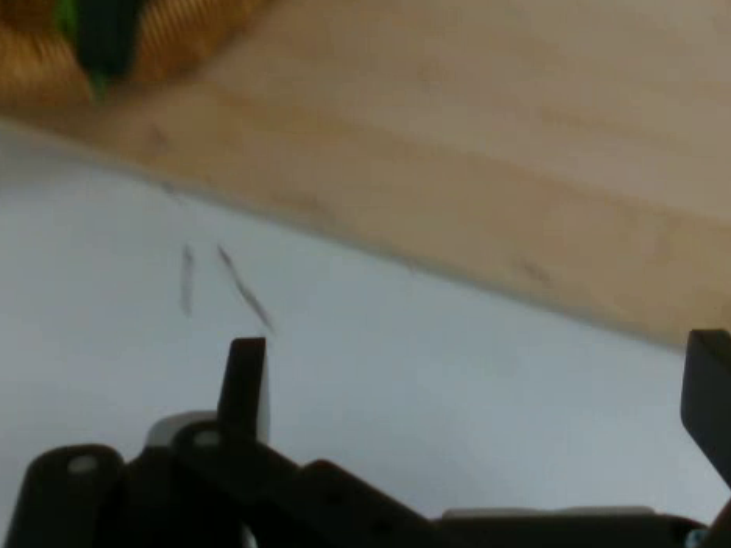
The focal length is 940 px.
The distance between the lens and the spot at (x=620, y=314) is 35.9 centimeters.
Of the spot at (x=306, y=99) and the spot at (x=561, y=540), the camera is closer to the spot at (x=561, y=540).
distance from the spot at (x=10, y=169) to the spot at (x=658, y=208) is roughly 27.0 centimeters
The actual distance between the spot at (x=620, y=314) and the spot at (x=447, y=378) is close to 6.8 centimeters.
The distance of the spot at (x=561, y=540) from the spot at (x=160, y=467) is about 5.8 centimeters.
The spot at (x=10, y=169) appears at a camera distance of 40.6 centimeters.
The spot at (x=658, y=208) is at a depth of 36.8 centimeters.
